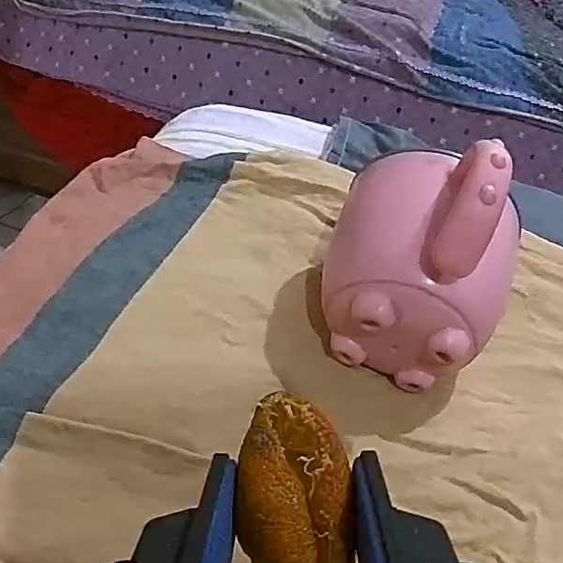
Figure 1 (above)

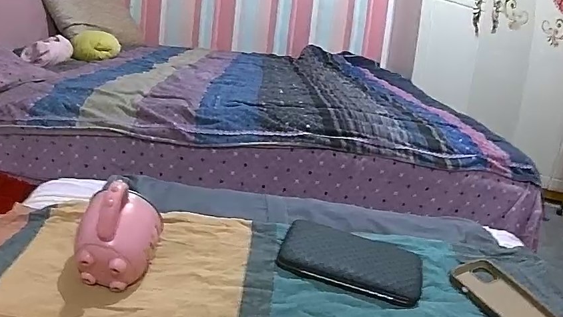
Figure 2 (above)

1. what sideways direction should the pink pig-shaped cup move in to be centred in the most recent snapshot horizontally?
Right.
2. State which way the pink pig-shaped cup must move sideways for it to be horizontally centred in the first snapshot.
Left.
